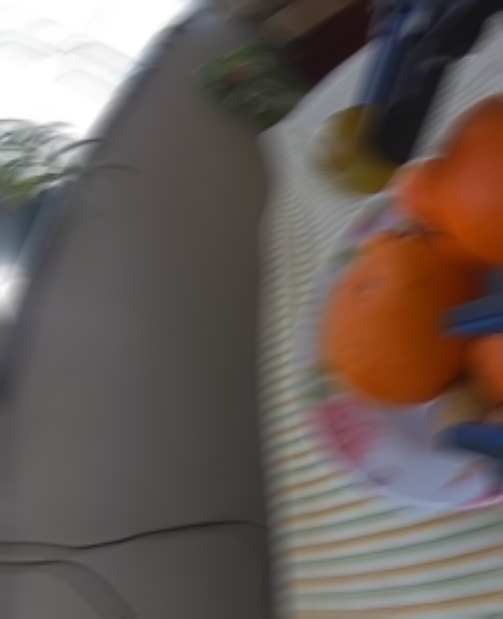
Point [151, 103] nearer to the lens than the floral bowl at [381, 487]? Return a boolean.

false

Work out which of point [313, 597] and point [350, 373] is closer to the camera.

point [350, 373]

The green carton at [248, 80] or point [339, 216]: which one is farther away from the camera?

green carton at [248, 80]

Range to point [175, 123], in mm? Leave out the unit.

718

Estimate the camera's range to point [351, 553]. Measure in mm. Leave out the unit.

200

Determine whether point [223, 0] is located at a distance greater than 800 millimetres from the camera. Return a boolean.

true

